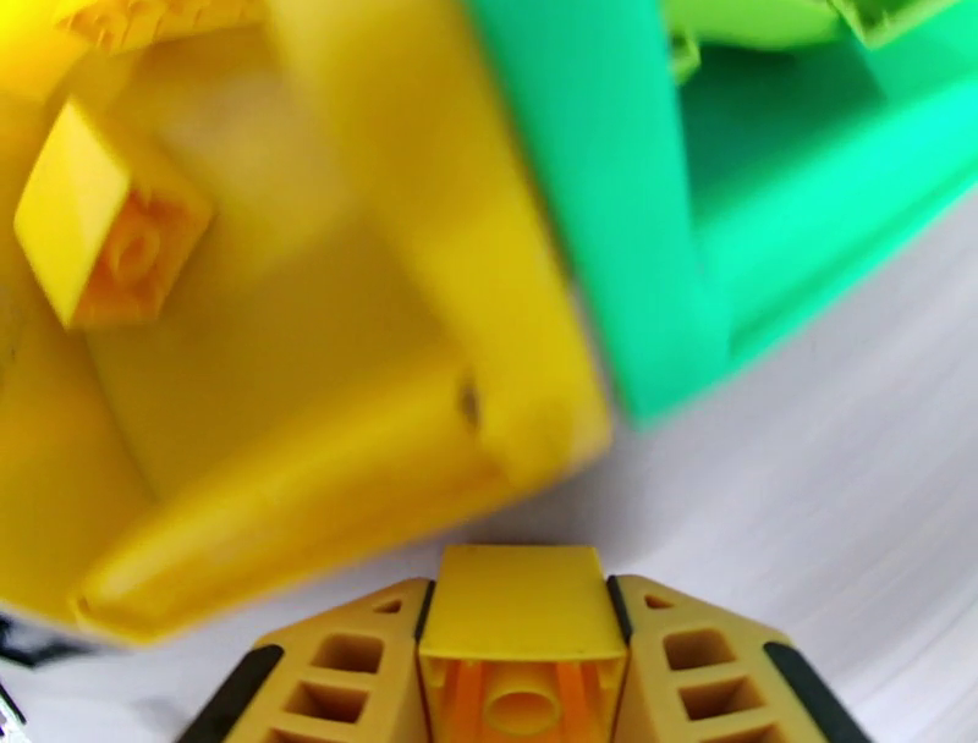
| offset from gripper axis to the yellow container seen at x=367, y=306 | left: 0.03 m, up: 0.05 m |
| the yellow container distance along gripper axis | 0.03 m |
| fingertips → the yellow lego | 0.02 m |
